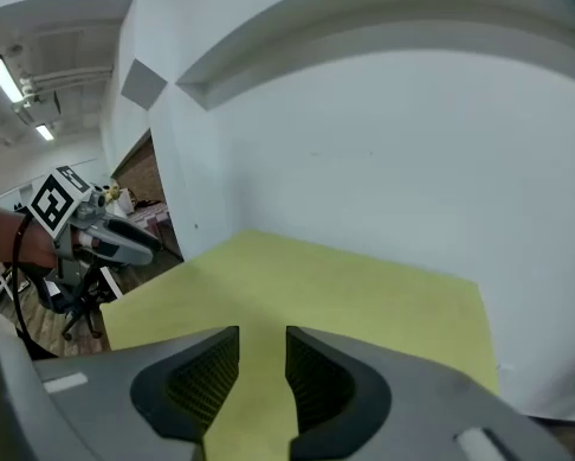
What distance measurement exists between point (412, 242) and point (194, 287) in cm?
63.3

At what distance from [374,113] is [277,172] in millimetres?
395

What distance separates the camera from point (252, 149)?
2.356ft

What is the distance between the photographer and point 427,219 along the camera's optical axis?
441 mm

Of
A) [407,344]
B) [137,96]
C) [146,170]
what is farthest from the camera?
[146,170]

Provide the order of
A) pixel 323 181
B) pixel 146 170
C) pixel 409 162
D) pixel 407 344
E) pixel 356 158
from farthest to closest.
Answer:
pixel 146 170, pixel 323 181, pixel 356 158, pixel 409 162, pixel 407 344

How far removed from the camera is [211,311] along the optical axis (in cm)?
34.6

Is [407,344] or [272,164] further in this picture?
[272,164]

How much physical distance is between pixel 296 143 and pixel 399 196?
0.372 meters

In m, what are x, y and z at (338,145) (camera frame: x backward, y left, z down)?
(-0.520, -0.160, -0.261)

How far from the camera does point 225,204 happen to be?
96.4 cm

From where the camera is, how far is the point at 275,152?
2.173 ft

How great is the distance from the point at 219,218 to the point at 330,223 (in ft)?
2.115

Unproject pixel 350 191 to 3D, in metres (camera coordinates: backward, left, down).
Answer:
(-0.551, -0.200, -0.124)

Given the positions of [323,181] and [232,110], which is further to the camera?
[232,110]

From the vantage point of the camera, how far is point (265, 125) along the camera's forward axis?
0.638 meters

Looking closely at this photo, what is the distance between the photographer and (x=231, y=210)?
3.128ft

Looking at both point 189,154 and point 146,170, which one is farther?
point 146,170

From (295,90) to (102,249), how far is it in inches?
26.37

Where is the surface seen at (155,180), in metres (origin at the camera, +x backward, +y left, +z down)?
(-1.641, 1.443, -0.577)

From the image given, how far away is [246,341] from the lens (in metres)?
0.278

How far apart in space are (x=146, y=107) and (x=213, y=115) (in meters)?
0.512

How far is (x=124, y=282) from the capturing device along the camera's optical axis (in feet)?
5.110
